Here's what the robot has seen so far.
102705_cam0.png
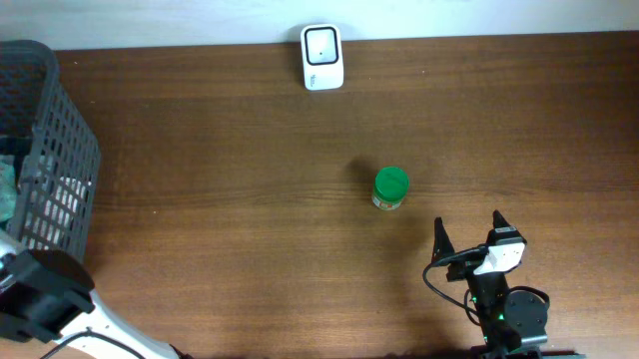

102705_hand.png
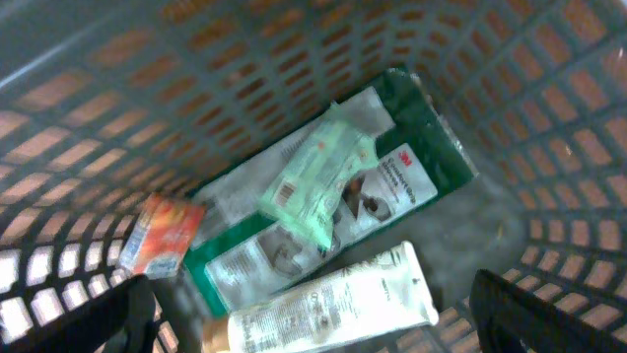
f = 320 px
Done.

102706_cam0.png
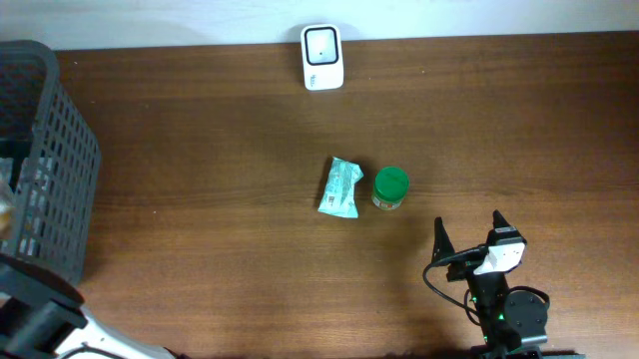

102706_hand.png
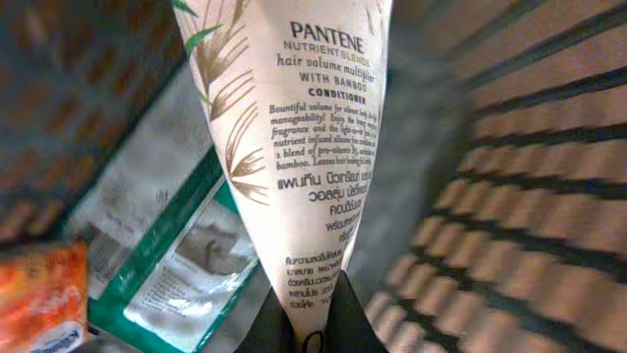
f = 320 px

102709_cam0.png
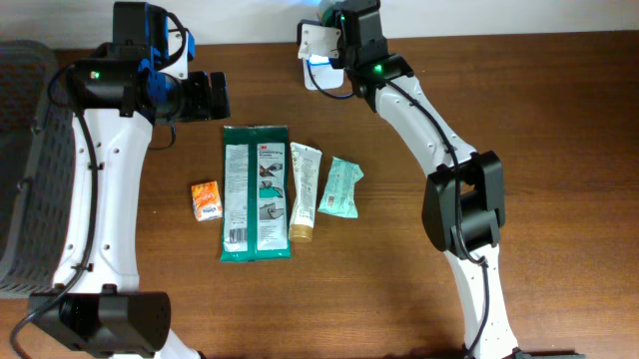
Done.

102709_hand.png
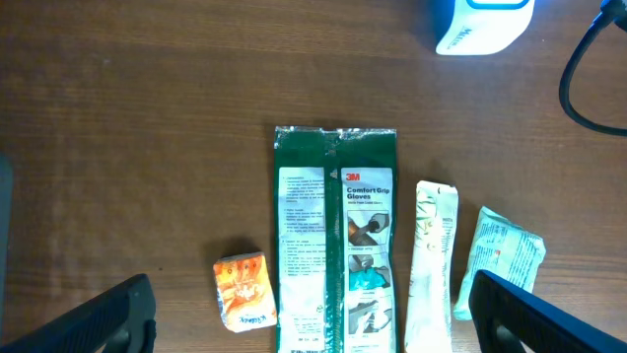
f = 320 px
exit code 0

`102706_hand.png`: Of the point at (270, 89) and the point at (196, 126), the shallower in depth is the point at (270, 89).
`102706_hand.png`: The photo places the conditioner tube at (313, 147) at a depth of 3 inches.
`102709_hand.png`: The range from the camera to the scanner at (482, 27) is 13 inches.
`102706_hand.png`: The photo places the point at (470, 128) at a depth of 11 inches.
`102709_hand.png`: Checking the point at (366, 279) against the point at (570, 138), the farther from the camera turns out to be the point at (570, 138).
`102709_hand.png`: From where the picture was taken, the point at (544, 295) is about 15 inches away.
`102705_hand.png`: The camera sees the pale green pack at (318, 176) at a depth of 11 inches.
